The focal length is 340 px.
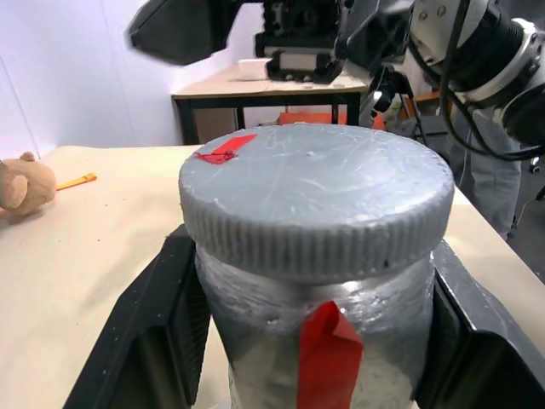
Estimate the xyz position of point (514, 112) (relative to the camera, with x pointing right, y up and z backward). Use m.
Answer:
(0.191, 0.074, -0.261)

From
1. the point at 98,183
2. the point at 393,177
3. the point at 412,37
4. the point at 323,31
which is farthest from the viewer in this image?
the point at 98,183

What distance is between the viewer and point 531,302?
309 mm

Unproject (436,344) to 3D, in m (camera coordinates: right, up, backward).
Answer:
(0.032, -0.027, -0.065)

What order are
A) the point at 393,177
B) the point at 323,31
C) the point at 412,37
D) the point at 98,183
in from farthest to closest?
the point at 98,183
the point at 412,37
the point at 323,31
the point at 393,177

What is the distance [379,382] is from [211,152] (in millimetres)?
56

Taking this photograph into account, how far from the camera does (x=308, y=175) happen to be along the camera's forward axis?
6.1cm

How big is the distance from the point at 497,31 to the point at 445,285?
24.2 cm

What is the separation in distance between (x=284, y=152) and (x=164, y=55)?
0.088 metres

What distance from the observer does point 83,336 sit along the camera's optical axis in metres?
0.285

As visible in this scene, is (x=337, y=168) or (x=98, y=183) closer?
(x=337, y=168)

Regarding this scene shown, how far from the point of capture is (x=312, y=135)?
0.248 ft

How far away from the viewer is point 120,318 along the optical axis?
0.062 meters

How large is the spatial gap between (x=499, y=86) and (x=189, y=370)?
29.5cm

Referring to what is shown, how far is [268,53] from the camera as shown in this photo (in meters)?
0.173

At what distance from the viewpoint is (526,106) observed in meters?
0.254

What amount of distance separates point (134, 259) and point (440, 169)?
1.210 ft

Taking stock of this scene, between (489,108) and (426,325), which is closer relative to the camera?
(426,325)

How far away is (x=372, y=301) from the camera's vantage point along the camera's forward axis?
5.8 centimetres

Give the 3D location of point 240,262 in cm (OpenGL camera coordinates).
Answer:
(-0.5, -0.9, -5.5)

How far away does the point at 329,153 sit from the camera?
0.068 m

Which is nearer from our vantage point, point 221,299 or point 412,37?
point 221,299
